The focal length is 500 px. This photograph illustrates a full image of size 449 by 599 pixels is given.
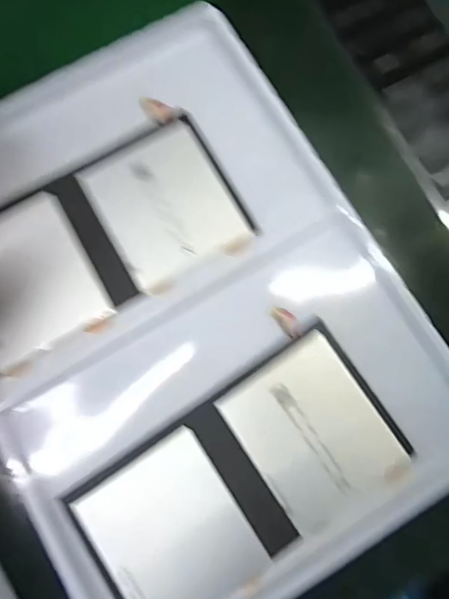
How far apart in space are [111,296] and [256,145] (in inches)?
5.05

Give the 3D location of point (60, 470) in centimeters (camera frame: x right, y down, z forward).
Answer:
(-8.8, 9.2, 27.2)

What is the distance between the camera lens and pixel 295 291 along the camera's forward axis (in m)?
0.293

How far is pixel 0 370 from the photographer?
0.934ft

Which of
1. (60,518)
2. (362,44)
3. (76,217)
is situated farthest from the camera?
(362,44)

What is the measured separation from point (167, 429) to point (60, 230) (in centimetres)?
13.3

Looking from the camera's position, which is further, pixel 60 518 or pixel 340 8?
pixel 340 8

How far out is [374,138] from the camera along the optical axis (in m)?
0.337

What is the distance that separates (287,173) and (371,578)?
245mm

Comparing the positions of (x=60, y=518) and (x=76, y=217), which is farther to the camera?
(x=76, y=217)

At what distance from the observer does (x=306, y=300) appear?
29.2cm

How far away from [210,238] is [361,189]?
12.3 cm

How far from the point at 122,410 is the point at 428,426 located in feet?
0.569

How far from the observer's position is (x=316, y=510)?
0.274 meters

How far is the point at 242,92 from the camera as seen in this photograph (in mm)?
310

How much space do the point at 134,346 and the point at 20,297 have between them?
72 millimetres

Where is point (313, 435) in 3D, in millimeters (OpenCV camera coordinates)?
(50, 76, 281)

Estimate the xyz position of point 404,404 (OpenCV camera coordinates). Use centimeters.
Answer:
(10.3, 5.9, 28.4)

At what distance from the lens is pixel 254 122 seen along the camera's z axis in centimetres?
30.8

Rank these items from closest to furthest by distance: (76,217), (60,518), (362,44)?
1. (60,518)
2. (76,217)
3. (362,44)

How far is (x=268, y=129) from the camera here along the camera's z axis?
1.007ft

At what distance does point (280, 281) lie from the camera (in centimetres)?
29.3

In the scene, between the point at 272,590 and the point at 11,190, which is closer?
the point at 272,590
